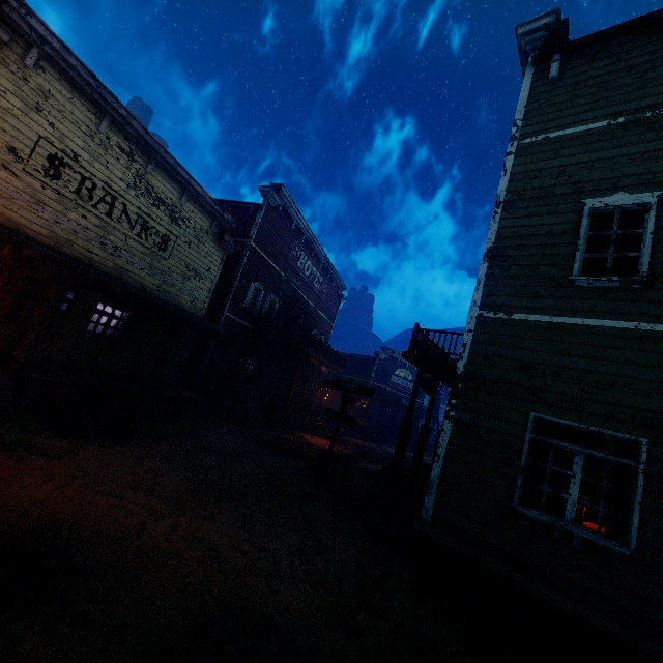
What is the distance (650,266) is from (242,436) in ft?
43.1

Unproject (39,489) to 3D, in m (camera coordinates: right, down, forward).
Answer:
(-4.50, 2.44, 5.11)

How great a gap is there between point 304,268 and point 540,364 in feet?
64.7

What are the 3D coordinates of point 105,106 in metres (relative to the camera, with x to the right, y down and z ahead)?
(-6.49, -6.46, 9.50)

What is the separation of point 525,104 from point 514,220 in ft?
9.73

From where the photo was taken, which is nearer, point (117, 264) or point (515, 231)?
point (515, 231)

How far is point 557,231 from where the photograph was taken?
6148mm

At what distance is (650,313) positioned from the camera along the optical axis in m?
5.00

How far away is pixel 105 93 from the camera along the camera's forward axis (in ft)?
30.6

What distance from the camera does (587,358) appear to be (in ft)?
17.3

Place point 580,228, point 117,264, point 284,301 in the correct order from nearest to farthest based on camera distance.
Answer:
point 580,228 → point 117,264 → point 284,301

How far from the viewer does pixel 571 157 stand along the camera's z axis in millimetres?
6457

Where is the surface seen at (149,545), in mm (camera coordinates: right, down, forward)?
(-2498, 2939, 4555)

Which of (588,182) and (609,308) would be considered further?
(588,182)

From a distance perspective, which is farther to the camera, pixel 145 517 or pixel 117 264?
pixel 117 264

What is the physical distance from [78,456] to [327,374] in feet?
57.9

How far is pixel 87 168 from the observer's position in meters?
9.62

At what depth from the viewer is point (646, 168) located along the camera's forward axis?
5.64m

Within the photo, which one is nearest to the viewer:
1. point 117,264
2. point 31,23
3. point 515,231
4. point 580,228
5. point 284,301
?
point 580,228

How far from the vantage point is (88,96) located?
916 cm

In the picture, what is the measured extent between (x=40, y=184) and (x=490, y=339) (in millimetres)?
11627

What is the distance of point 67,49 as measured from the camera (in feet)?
27.2

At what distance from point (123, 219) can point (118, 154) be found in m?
1.91
